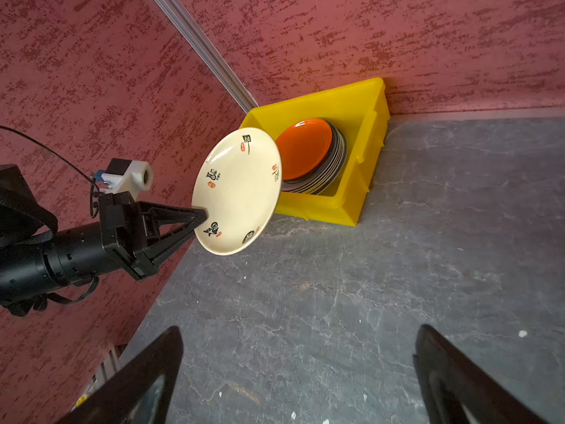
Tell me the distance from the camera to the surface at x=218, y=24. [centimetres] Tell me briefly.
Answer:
Somewhere near 55 centimeters.
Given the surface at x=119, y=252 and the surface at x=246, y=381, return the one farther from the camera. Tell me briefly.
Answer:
My answer is the surface at x=246, y=381.
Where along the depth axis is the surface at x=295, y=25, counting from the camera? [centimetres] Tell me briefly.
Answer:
Somewhere near 44 centimeters.
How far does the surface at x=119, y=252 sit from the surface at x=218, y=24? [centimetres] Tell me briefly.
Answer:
approx 54 centimeters
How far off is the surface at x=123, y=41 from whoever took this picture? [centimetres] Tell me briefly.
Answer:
53 centimeters.
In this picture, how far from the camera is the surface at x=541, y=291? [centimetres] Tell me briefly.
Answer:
The camera is 24 centimeters from the surface at x=541, y=291.
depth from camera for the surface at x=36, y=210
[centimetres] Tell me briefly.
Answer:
Depth: 25 centimeters.
